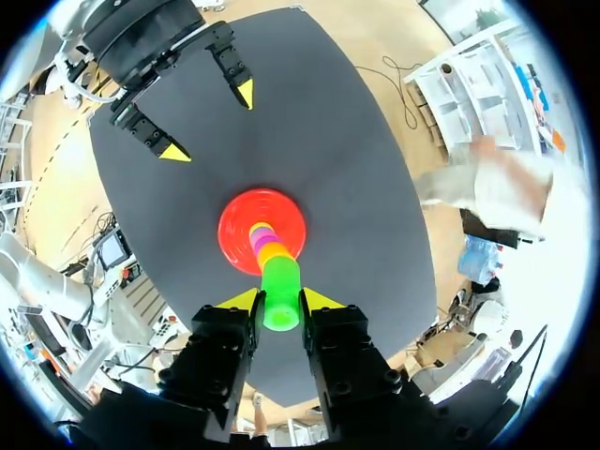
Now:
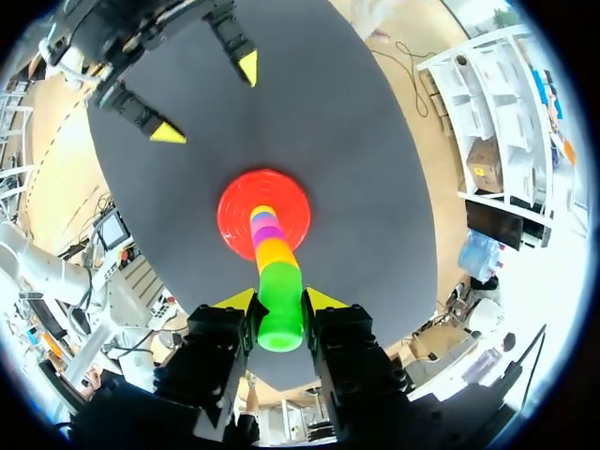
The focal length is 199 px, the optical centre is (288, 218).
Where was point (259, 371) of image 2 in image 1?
[263, 389]
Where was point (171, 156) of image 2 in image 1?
[174, 175]
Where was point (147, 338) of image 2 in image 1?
[149, 356]
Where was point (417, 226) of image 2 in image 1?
[410, 234]
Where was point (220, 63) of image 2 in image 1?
[220, 89]
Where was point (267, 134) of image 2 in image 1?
[263, 155]
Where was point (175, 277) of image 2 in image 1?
[178, 294]
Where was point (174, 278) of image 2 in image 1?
[177, 295]
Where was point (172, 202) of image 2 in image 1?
[174, 220]
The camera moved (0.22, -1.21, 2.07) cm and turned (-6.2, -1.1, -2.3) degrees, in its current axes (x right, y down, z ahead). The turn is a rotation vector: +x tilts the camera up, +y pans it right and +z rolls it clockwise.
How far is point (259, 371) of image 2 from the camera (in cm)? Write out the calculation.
In image 1: (263, 389)
Lens distortion: too large to triangulate
Depth by eye ≈ 51.3 cm
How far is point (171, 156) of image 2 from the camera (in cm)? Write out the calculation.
In image 1: (174, 175)
Lens distortion: too large to triangulate
Depth by eye ≈ 32.0 cm
